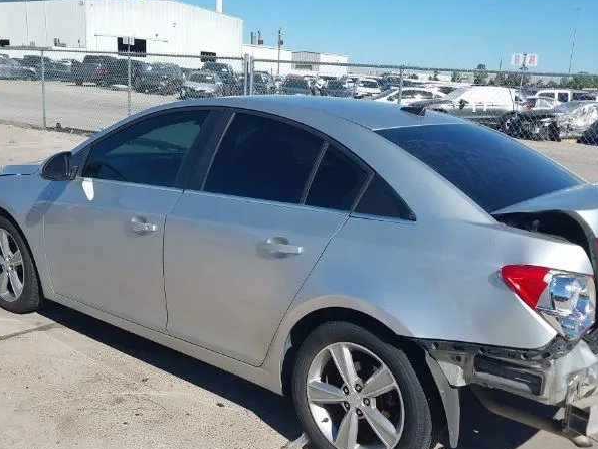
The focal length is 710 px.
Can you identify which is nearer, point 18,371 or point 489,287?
point 489,287

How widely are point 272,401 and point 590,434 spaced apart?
1.79 m

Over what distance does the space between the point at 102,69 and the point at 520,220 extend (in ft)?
75.8

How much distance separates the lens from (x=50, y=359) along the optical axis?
14.3ft

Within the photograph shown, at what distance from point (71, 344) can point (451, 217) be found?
281 centimetres

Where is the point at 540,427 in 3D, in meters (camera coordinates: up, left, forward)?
(-0.81, -0.96, 2.79)

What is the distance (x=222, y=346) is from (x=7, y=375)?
1.43m

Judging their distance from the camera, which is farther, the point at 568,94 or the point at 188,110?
the point at 568,94

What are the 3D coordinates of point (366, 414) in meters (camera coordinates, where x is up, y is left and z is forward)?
(-0.84, -0.30, 3.11)

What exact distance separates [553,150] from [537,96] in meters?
8.08

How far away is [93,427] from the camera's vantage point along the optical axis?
3.58 m

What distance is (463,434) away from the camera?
3.66 meters

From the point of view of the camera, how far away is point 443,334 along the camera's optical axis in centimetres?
279

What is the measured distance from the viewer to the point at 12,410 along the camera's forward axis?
3.72 m

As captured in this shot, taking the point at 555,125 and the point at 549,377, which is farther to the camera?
the point at 555,125

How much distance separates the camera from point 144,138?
4326mm

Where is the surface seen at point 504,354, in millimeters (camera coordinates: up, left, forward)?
(-499, -786, 2705)

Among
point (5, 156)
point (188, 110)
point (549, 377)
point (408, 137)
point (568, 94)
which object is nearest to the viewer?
point (549, 377)

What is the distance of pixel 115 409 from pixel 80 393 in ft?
0.95

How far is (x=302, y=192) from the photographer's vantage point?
338 centimetres

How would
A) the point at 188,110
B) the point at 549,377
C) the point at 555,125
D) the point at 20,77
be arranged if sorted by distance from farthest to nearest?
the point at 20,77
the point at 555,125
the point at 188,110
the point at 549,377

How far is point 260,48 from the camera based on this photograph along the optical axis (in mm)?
71548

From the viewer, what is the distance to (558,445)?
3620 millimetres
